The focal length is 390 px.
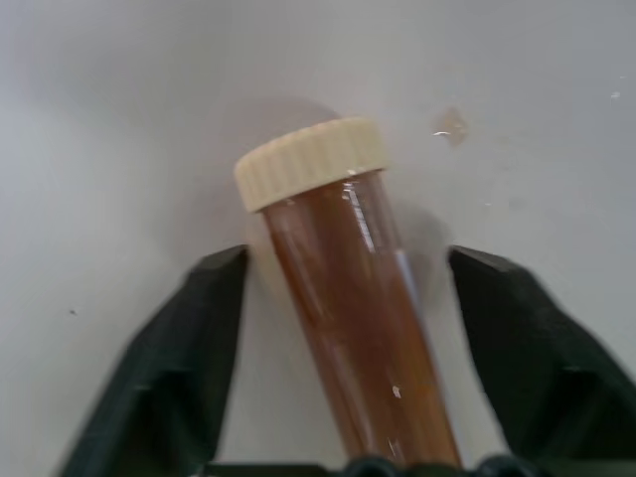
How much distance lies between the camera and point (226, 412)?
0.271 feet

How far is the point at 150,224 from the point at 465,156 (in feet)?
0.292

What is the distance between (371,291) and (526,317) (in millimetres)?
31

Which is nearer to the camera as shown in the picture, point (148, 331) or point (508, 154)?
point (148, 331)

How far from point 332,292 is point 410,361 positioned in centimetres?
2.5

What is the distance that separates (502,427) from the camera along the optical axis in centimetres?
7.8

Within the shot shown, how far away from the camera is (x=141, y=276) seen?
103 mm

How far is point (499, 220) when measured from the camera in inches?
4.42

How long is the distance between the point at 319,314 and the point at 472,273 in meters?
0.037

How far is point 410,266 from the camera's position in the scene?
0.110m

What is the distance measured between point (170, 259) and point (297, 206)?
4.1 cm

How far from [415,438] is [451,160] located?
2.91 inches

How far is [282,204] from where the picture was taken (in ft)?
0.286

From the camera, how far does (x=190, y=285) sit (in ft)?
0.262

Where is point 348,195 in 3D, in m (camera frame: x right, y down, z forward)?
(0.007, -0.010, 0.086)

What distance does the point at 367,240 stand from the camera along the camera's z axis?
3.44 inches

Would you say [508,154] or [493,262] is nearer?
[493,262]

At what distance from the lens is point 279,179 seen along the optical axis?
86 mm

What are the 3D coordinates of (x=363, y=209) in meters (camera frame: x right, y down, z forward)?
(0.010, -0.007, 0.087)

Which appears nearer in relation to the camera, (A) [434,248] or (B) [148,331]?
(B) [148,331]

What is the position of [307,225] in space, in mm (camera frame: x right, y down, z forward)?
(-2, -3, 86)
